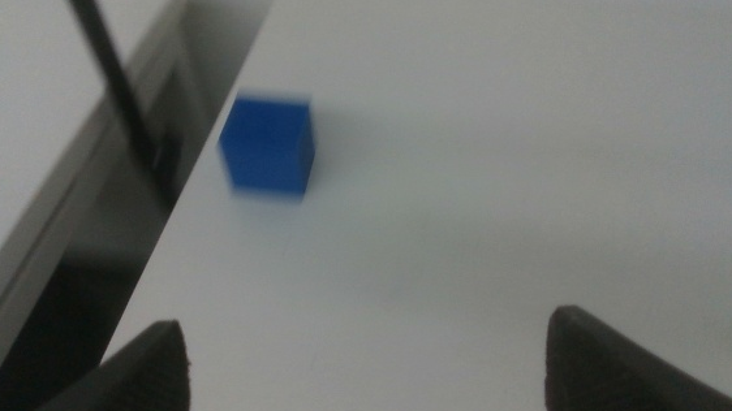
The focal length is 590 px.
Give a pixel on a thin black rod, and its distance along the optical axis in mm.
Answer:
(108, 61), 446 mm

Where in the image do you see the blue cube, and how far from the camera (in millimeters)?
[268, 146], 368 millimeters

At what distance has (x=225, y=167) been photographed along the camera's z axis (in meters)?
0.393

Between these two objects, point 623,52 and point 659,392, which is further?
point 623,52

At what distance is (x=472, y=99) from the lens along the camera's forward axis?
1.532ft

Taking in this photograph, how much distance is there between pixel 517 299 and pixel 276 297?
0.145m

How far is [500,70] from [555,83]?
1.76 inches

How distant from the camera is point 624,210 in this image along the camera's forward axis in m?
0.392

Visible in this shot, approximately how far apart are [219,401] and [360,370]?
78 millimetres

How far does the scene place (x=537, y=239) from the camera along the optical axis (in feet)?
1.246

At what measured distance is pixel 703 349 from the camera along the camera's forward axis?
0.329 meters

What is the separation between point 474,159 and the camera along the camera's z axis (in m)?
0.426

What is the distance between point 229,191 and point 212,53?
13.79 inches

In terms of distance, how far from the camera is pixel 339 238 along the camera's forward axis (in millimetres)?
386

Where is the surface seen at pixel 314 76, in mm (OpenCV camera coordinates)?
(-43, -108, 492)

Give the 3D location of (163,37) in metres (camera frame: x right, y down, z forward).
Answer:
(-0.204, -0.170, 0.594)

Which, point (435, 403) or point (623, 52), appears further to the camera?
point (623, 52)

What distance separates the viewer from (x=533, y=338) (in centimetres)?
33.6

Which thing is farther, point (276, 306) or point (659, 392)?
point (276, 306)
